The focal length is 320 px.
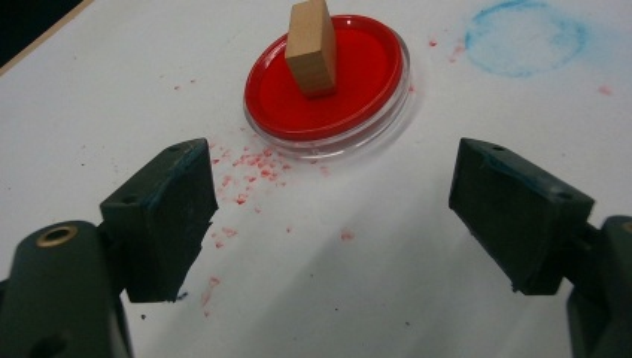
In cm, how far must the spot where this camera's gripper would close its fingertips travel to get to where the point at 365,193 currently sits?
2.8

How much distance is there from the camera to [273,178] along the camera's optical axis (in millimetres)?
147

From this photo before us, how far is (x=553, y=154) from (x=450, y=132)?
0.04 metres

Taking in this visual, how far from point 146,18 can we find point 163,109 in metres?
0.13

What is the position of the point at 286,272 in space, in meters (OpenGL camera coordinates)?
(-0.011, -0.035, -0.123)

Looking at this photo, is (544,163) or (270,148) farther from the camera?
(270,148)

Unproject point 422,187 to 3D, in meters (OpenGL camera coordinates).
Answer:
(0.040, -0.003, -0.123)

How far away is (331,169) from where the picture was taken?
5.51 inches

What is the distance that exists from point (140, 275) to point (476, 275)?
0.10m

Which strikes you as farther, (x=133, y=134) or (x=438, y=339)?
(x=133, y=134)

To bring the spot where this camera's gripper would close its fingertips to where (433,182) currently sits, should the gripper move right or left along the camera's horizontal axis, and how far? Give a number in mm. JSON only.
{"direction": "right", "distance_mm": 40}

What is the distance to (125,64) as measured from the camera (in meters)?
0.25

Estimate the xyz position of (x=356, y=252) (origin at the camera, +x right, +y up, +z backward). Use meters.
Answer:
(0.015, -0.027, -0.118)

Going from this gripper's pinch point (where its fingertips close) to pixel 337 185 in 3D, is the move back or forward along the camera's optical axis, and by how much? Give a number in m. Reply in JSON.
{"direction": "forward", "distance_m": 0.027}

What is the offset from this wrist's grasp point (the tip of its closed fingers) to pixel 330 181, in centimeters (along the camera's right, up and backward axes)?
(0.1, -0.5, -3.0)

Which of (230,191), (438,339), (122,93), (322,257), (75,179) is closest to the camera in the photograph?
(438,339)

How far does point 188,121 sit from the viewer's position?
0.19m

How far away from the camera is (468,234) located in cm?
10.9

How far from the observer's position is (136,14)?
287 mm

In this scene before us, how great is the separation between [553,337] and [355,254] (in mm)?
62

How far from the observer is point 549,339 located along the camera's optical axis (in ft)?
0.29

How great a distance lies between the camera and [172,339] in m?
0.12

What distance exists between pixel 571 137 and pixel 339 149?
0.09m

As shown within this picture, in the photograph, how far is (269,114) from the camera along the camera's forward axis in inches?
5.84

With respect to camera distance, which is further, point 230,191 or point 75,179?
point 75,179

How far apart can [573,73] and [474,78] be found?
1.38 inches

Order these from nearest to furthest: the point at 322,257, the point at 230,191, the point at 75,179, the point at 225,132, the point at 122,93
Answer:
the point at 322,257, the point at 230,191, the point at 225,132, the point at 75,179, the point at 122,93
